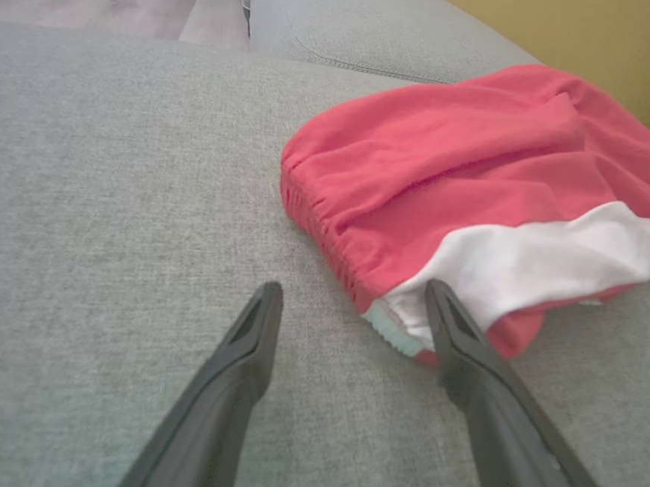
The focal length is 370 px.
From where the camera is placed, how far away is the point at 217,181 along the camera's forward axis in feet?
0.51

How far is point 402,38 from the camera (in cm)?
55.5

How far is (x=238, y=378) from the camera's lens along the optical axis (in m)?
0.07

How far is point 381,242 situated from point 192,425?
0.236ft

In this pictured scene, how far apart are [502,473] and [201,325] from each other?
84 millimetres

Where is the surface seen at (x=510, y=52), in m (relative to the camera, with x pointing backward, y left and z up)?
(-0.664, -0.343, 0.354)

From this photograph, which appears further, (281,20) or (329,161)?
(281,20)

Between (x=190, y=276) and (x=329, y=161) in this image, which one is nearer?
(x=190, y=276)

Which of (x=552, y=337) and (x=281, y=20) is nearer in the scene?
(x=552, y=337)

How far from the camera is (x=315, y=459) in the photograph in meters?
0.09

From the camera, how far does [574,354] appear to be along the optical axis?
12.4 cm

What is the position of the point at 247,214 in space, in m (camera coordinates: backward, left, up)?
(-0.143, 0.029, 0.011)

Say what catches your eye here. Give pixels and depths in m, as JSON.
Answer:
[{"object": "garment", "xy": [471, 201], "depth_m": 0.125}]

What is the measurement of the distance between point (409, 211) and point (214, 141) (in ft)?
0.33

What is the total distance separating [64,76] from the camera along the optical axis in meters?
0.20

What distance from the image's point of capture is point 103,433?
8.5cm

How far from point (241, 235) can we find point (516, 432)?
0.10m

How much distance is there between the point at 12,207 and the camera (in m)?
0.13
